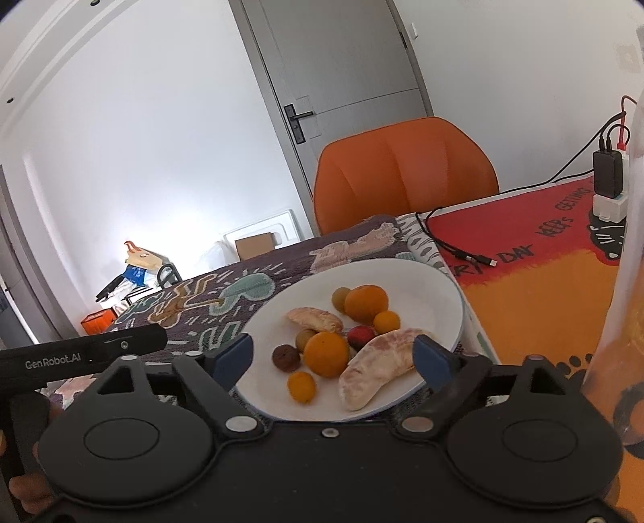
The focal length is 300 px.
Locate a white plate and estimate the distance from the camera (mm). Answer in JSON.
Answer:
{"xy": [435, 282], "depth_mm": 260}

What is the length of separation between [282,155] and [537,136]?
4.302 feet

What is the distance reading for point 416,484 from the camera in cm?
4.0

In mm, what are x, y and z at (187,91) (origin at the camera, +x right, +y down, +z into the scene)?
(-855, -1043, 1426)

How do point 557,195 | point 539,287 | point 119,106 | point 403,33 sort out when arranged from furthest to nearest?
point 119,106
point 403,33
point 557,195
point 539,287

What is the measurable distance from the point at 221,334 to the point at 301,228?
1.482m

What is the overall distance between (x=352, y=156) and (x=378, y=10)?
1.283 meters

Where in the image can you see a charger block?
(608, 177)

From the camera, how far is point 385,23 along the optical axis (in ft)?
4.160

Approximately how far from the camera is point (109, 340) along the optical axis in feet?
0.461

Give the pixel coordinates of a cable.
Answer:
(463, 254)

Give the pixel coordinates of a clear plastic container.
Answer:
(620, 322)

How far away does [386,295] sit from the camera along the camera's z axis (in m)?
0.276

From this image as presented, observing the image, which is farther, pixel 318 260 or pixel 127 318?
pixel 127 318

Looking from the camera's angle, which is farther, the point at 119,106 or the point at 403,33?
the point at 119,106

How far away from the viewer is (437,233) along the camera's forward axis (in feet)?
1.426

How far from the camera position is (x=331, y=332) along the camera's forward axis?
24.7 cm

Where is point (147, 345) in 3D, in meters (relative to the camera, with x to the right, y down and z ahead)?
(-0.116, 0.050, 0.161)

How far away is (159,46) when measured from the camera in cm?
126.4

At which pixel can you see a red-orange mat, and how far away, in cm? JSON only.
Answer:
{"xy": [543, 282], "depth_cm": 25.8}

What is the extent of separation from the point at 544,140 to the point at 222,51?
1.670 m

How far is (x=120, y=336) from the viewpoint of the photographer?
5.80 inches

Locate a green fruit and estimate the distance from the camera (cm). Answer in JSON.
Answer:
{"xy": [341, 299], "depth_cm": 30.9}
